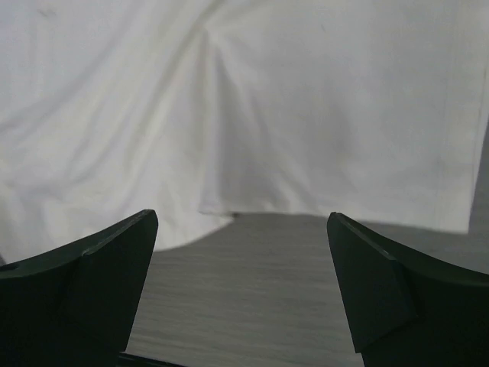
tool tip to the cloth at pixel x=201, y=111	151 millimeters
